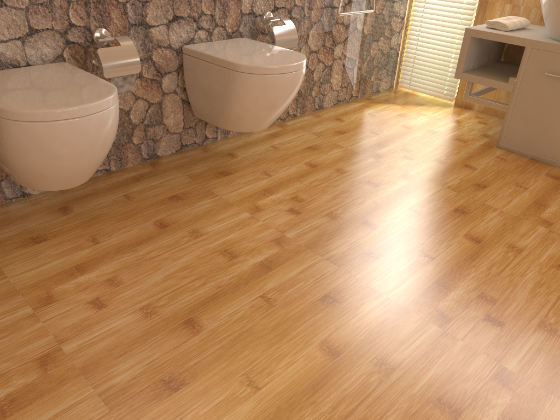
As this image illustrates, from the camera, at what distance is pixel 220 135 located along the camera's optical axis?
250 centimetres

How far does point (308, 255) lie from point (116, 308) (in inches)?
25.7

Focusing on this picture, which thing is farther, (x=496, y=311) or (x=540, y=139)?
(x=540, y=139)

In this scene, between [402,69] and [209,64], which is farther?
[402,69]

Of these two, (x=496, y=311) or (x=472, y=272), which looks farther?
(x=472, y=272)

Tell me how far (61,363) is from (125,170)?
112 cm

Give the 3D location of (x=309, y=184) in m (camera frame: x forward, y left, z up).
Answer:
(2.16, -0.13, 0.11)

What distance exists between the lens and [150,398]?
45.5 inches

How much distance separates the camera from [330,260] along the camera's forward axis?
168cm

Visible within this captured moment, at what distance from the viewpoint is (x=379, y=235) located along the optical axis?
183 centimetres

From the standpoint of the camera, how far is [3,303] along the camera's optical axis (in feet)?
4.64

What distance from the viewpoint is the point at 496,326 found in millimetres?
1431

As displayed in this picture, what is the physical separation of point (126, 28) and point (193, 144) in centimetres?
65

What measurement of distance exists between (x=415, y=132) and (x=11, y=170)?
6.80ft

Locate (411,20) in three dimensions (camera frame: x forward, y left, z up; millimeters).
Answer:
(3284, -891, 1283)

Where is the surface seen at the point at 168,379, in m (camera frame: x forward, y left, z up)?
(1.21, 0.28, -0.42)

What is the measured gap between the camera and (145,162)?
224 cm

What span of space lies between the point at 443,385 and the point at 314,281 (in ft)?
1.65

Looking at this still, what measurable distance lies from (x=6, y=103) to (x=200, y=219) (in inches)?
29.8

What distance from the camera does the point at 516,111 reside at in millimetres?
2513

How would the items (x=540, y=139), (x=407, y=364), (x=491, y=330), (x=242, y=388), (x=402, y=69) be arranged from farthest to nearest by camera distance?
1. (x=402, y=69)
2. (x=540, y=139)
3. (x=491, y=330)
4. (x=407, y=364)
5. (x=242, y=388)

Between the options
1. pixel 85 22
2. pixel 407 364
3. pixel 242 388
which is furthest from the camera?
pixel 85 22

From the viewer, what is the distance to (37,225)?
5.81 ft
